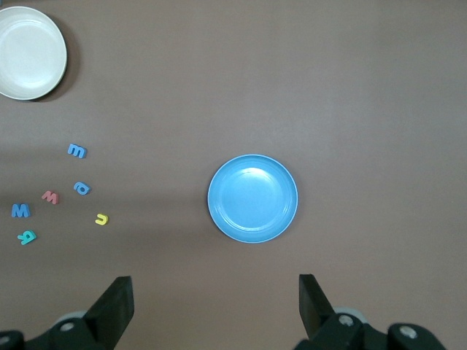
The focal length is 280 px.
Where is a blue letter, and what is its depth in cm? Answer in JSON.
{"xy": [75, 149], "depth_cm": 63.9}
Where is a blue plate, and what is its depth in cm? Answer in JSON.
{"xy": [252, 193], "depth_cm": 63.7}
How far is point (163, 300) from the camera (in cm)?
66.6
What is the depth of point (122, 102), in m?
0.64
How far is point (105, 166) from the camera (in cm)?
64.7
